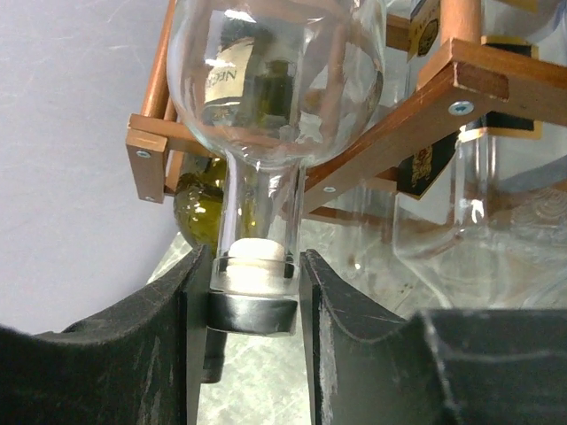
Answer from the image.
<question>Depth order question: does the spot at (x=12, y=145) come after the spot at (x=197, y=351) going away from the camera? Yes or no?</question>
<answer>Yes.</answer>
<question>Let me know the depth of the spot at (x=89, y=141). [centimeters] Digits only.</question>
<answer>39.6</answer>
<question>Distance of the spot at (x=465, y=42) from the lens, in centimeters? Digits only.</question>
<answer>12.0</answer>
